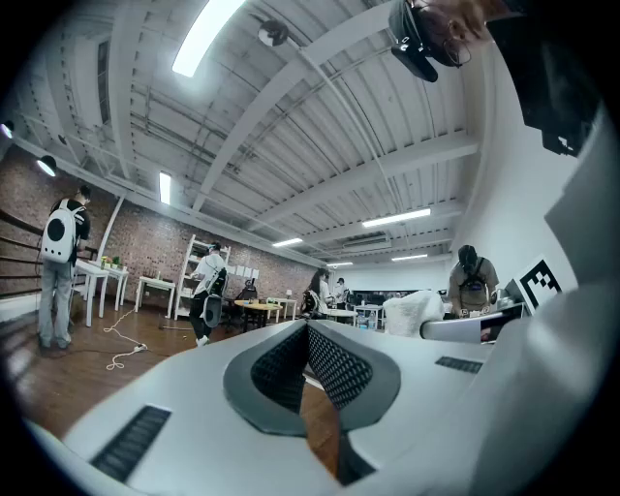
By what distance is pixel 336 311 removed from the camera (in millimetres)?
2926

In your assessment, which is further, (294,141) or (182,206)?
(182,206)

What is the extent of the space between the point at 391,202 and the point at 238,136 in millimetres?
3117

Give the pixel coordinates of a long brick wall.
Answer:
(144,242)

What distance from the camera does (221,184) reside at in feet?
9.278

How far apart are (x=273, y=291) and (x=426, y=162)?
5.607 metres

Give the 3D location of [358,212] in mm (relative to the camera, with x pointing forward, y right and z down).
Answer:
(3510, 1247, -839)

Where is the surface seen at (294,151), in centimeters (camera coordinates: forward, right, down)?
(202.1, -23.4, -145.9)

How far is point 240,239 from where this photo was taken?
4.575 meters

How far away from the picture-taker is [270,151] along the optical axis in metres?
2.028

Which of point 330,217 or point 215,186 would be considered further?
point 330,217

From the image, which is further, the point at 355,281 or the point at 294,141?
the point at 355,281

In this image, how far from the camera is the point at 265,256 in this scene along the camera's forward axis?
5348 millimetres

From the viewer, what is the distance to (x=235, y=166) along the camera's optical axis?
2.311 metres

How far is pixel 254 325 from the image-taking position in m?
3.627

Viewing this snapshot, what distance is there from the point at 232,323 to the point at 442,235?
6.596 meters

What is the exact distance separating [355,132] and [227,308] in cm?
416.8

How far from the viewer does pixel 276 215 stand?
3.415 meters
